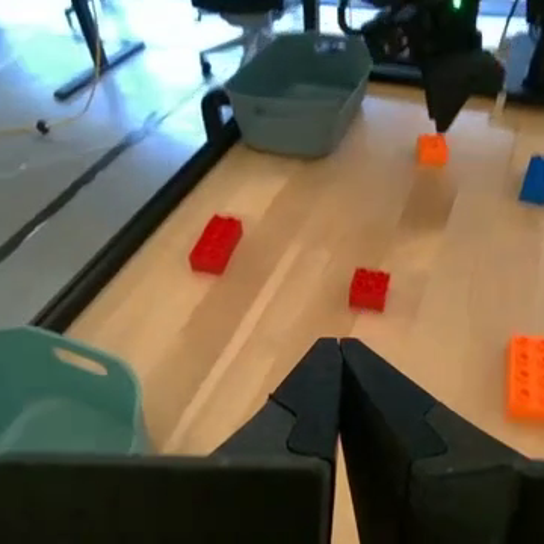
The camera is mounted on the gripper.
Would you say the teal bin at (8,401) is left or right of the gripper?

Left.

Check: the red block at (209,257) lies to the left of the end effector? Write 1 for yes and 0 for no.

1

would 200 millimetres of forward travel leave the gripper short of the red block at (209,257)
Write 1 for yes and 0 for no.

1

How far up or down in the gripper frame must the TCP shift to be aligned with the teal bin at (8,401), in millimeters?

161 millimetres down.

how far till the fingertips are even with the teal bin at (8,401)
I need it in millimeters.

219 millimetres.

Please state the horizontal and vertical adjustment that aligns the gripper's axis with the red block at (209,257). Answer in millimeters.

93 millimetres left / 89 millimetres down.

